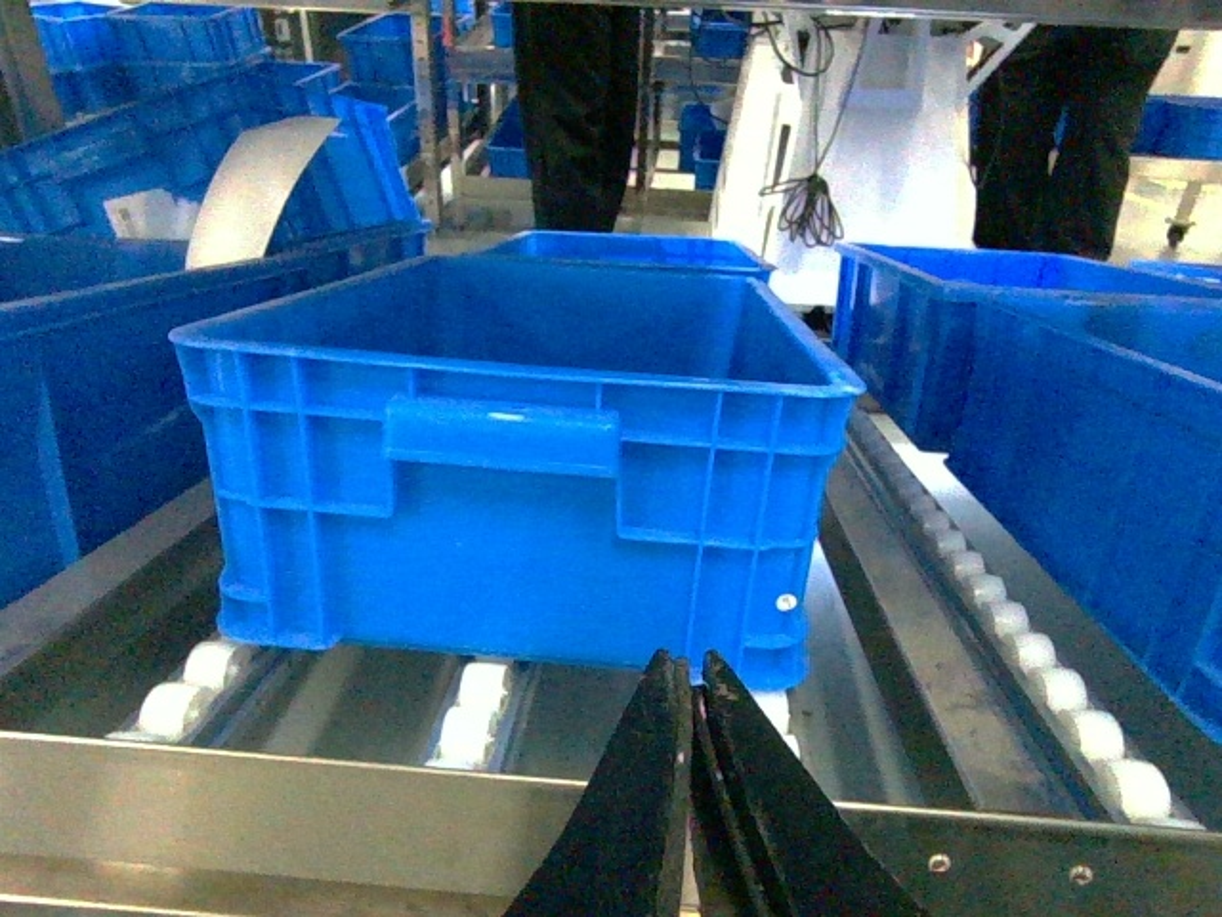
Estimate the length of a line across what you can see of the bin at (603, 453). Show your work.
Physical span ~ 29.8 cm
Edge pixels: (199, 419), (827, 473)
Span in the image = sqrt((827 - 199)**2 + (473 - 419)**2) = 630 px
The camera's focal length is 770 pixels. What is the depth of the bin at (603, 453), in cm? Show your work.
Distance from the camera = focal length * physical span / span in the image = 770 * 29.8 / 630 = 36.4 cm
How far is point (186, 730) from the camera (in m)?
0.372
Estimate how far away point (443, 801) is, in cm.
31.1
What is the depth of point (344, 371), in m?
0.342
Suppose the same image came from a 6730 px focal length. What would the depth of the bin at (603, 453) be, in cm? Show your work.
Distance from the camera = focal length * physical span / span in the image = 6730 * 29.8 / 630 = 318.3 cm
